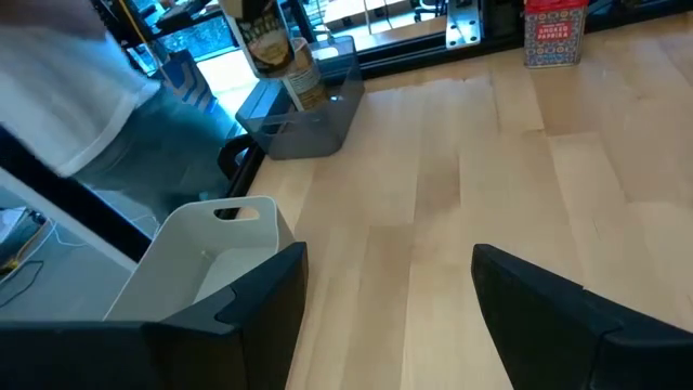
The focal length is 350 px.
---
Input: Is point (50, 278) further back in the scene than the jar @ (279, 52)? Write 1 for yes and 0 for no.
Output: 1
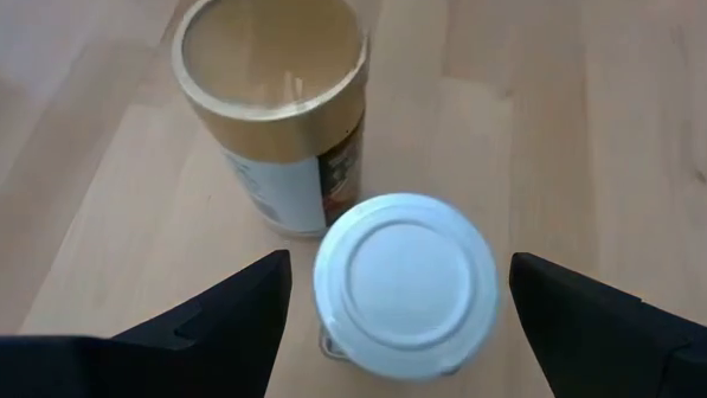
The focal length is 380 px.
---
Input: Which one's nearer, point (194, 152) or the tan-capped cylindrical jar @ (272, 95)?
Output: the tan-capped cylindrical jar @ (272, 95)
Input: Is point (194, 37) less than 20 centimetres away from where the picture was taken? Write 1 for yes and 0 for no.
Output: 1
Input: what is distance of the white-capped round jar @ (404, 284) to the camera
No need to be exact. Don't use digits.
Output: nine centimetres
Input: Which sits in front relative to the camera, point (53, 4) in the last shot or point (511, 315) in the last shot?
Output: point (511, 315) in the last shot
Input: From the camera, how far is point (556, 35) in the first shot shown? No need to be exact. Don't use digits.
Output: forty-three centimetres
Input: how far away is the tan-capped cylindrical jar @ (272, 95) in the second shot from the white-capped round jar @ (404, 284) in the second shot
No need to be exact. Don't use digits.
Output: seven centimetres
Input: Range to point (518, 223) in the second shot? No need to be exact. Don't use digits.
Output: twenty-one centimetres
